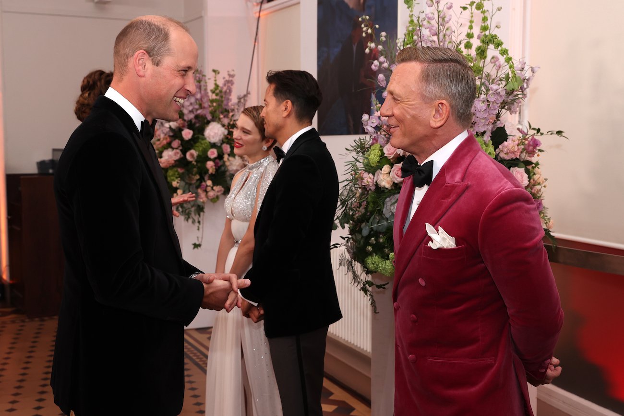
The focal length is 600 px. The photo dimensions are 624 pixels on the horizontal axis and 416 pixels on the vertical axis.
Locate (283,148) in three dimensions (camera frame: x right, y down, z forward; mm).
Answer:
(-130, -269, 2736)

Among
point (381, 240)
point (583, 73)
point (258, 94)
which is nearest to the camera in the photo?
point (381, 240)

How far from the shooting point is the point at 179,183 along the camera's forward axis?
5.29 meters

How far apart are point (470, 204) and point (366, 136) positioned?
2575mm

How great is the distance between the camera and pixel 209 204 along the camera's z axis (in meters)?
5.70

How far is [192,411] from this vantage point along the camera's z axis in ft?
12.9

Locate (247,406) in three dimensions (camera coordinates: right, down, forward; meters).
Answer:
(-0.33, 1.02, 3.08)

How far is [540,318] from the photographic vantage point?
154cm

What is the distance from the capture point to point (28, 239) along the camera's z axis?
632 cm

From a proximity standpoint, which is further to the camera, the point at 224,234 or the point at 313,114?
the point at 224,234

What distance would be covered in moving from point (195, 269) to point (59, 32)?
628cm

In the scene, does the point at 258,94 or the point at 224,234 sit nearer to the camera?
the point at 224,234

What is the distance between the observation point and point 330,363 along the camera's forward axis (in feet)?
15.1

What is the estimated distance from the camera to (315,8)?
15.8 feet

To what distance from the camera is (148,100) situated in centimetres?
192

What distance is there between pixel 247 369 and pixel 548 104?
217cm

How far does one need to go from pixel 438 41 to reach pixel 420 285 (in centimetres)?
119

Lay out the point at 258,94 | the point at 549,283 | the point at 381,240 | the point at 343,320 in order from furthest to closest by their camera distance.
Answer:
the point at 258,94, the point at 343,320, the point at 381,240, the point at 549,283

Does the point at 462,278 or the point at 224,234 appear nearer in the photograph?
the point at 462,278

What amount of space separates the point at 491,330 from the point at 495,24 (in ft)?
6.60

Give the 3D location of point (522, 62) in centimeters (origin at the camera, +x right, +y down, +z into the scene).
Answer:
(87, -60, 247)

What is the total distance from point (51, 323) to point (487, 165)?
18.6 ft

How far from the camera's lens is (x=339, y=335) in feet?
14.6
